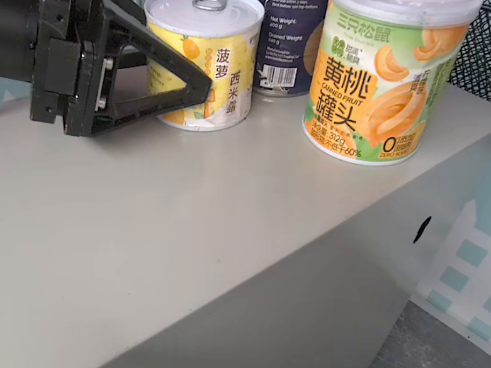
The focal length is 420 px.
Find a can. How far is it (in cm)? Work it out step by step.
Position in the image: (402, 7)
Opposite edges: (319, 45), (448, 77)
Size in the image = √((448 − 319)² + (77 − 45)²) = 133 px
Physical size ≈ 7.0 cm
Depth = focal length × physical size / size in the image = 420 × 7.0 / 133 = 22.1 cm
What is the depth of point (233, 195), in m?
0.238
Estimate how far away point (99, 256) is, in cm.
20.4
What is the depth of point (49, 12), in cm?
20.9
